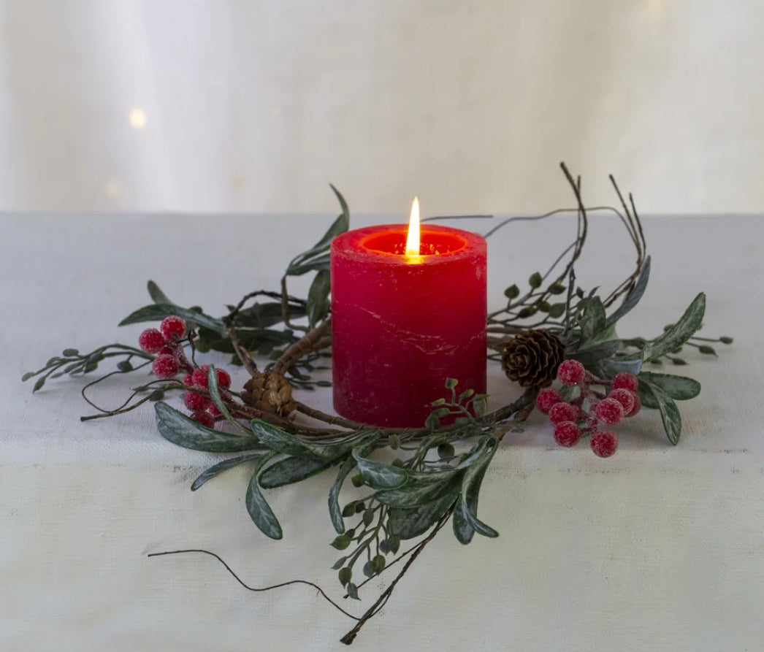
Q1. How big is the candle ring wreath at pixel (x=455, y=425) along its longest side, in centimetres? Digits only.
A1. 32.7

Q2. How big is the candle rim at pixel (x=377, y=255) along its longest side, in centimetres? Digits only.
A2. 7.5

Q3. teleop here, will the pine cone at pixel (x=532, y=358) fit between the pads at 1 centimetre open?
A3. No

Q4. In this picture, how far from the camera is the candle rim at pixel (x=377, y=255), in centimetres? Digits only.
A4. 69.5

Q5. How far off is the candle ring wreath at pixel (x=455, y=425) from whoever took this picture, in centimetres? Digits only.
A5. 67.5

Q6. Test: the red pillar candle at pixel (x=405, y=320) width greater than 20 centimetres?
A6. No

